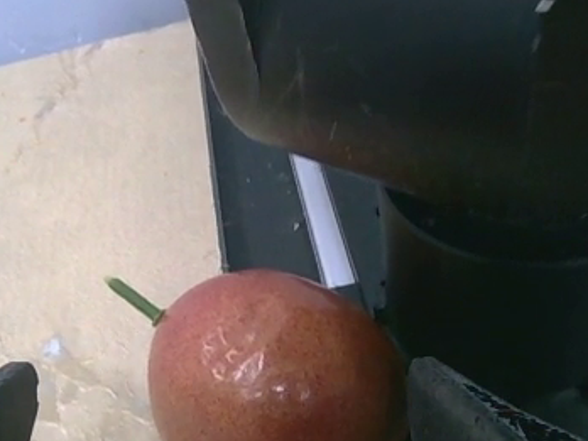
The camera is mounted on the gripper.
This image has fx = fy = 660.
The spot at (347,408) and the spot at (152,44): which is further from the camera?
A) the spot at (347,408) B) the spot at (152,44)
B
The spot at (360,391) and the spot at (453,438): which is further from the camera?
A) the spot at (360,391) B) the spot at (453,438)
A
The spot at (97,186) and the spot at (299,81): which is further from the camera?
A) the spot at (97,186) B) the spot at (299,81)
A
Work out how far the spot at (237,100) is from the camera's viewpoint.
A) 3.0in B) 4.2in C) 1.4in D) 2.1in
B
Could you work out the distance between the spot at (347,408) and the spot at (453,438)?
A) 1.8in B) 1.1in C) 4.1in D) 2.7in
B
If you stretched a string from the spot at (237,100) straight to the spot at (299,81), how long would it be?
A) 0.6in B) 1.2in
A
